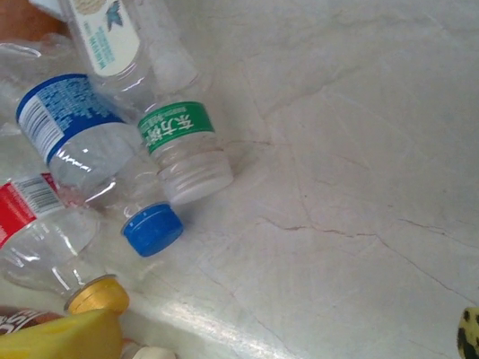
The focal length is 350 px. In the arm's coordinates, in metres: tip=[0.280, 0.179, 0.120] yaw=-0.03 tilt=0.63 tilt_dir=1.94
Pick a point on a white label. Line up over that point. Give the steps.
White label: pixel (110, 38)
Going straight down, the gripper lands at: (341, 278)
Gap right in the image ≈ -0.107 m
Gap up in the image ≈ 0.127 m
Image right, in the arm's axes = (cos(yaw), sin(yaw)) = (cos(-0.03), sin(-0.03)) = (1.000, -0.030)
Image up, in the arm's axes = (-sin(yaw), cos(yaw)) = (0.030, 1.000)
Move = gap right × image right + gap up × image up = -0.107 × (1.000, -0.030) + 0.127 × (0.030, 1.000) = (-0.103, 0.130) m
Goal = tip + move = (0.280, 0.179) + (-0.103, 0.130) = (0.177, 0.309) m
Length of the move = √((-0.103)² + 0.130²) = 0.166 m
Lined up already (within 0.02 m)? 0.166 ≥ 0.02, so no
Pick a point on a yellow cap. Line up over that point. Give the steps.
Yellow cap: pixel (106, 293)
Going straight down, the gripper lands at: (341, 278)
Gap right in the image ≈ -0.130 m
Gap up in the image ≈ -0.009 m
Image right, in the arm's axes = (cos(yaw), sin(yaw)) = (cos(-0.03), sin(-0.03)) = (1.000, -0.030)
Image up, in the arm's axes = (-sin(yaw), cos(yaw)) = (0.030, 1.000)
Move = gap right × image right + gap up × image up = -0.130 × (1.000, -0.030) + (-0.009) × (0.030, 1.000) = (-0.130, -0.005) m
Goal = tip + move = (0.280, 0.179) + (-0.130, -0.005) = (0.150, 0.174) m
Length of the move = √((-0.130)² + (-0.005)²) = 0.130 m
Lined up already (within 0.02 m)? 0.130 ≥ 0.02, so no
